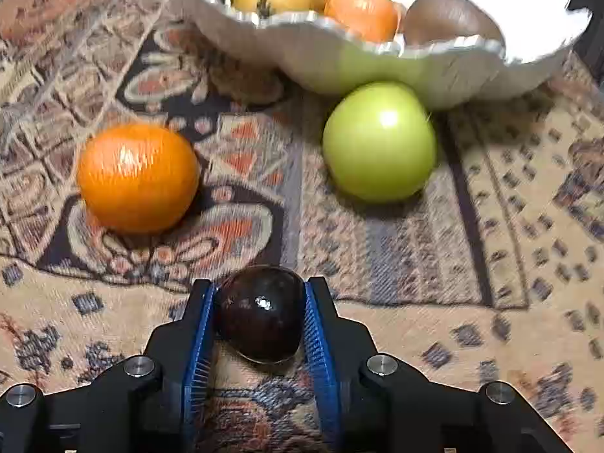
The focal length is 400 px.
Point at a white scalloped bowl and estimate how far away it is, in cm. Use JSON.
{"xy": [530, 69], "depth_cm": 14.6}
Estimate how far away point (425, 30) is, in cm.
18.8
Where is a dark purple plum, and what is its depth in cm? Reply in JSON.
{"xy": [262, 312], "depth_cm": 10.5}
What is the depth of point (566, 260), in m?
0.14
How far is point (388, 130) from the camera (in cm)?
14.1
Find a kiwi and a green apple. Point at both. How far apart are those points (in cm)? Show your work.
Kiwi: at (446, 17), depth ≈ 18.0 cm
Green apple: at (379, 141), depth ≈ 14.1 cm
Offset in the image plane ≈ 9.0 cm
Depth offset = 18.0 − 14.1 = 3.9 cm
Straight-line distance = √(offset in the image plane² + depth offset²) = √(9.0² + 3.9²) = 9.8 cm
